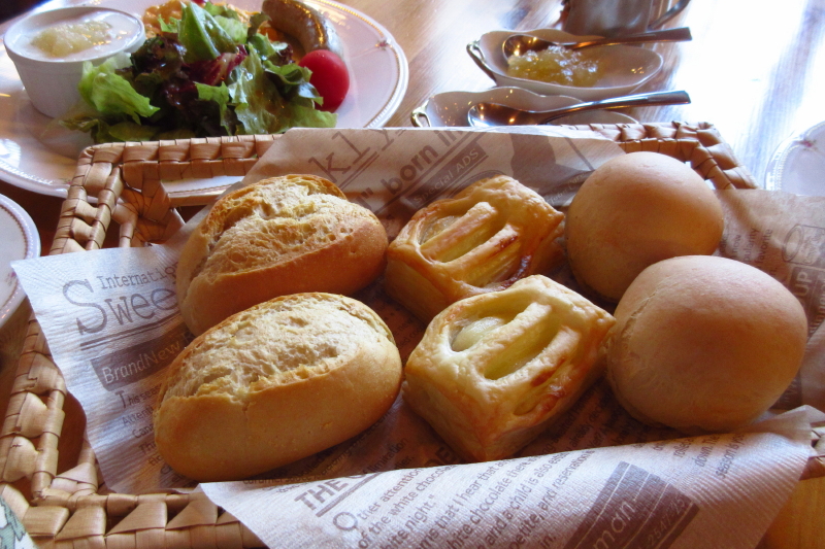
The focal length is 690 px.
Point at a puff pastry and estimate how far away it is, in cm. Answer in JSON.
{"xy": [505, 366], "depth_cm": 24.2}
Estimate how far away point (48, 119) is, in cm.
40.5
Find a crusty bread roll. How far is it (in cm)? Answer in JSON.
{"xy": [274, 385], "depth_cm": 22.5}
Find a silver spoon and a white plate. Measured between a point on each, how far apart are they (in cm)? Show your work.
Silver spoon: at (546, 116), depth ≈ 39.2 cm
White plate: at (506, 96), depth ≈ 40.0 cm
Offset across the image ≈ 2.5 cm
Depth offset = 40.0 − 39.2 = 0.8 cm
Distance = √(offset across the image² + depth offset²) = √(2.5² + 0.8²) = 2.6 cm
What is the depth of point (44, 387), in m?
0.233
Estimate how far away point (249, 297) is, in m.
0.259
